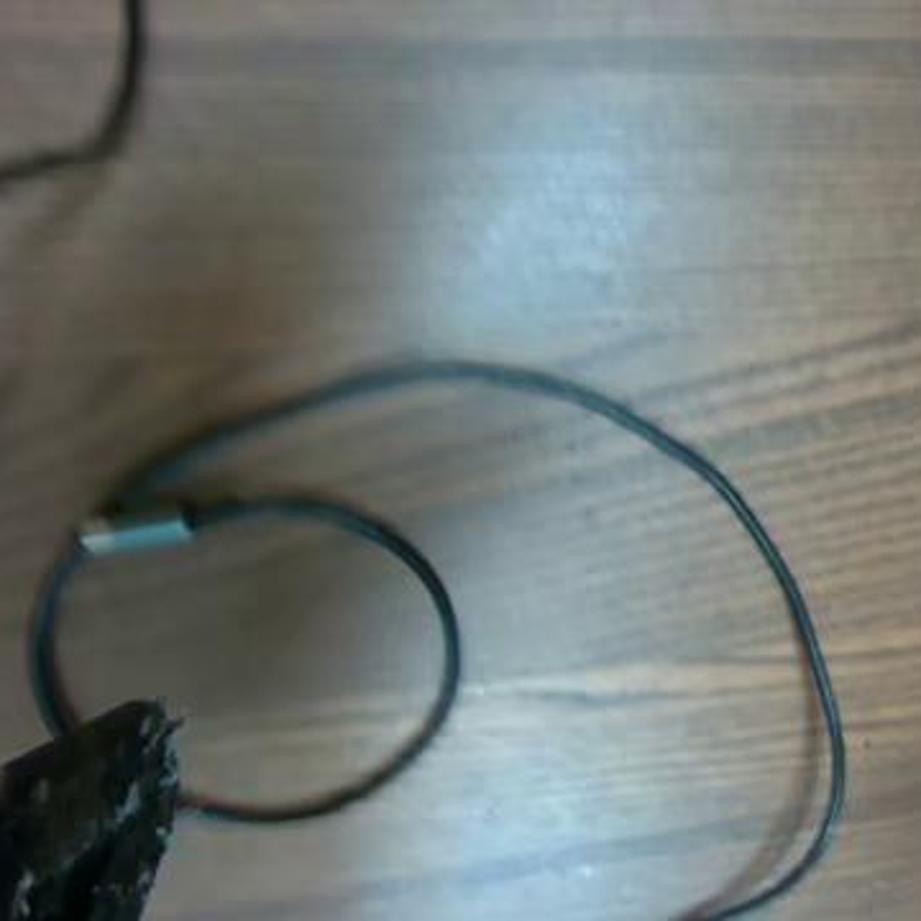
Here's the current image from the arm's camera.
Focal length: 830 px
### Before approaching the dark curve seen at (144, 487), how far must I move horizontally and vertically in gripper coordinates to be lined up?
left by 13.7 cm and down by 4.7 cm

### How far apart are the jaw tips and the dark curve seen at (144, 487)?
approx. 21.2 cm

